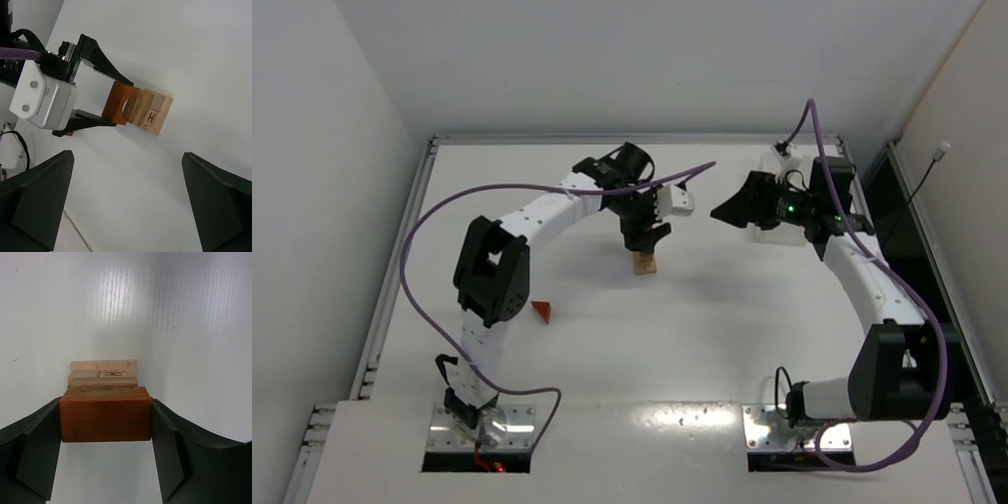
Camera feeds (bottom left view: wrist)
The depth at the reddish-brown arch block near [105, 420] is 5.2in.
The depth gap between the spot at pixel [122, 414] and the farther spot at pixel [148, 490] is 6.0in.
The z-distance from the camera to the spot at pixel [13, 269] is 8.5in.
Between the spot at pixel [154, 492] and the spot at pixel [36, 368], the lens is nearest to the spot at pixel [36, 368].
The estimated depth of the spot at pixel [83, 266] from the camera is 8.6in.
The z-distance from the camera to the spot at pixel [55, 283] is 8.7in.
